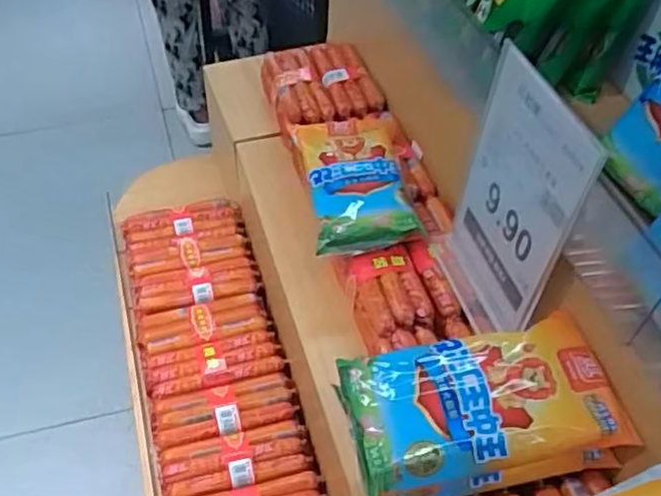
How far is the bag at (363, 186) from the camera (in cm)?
73.9
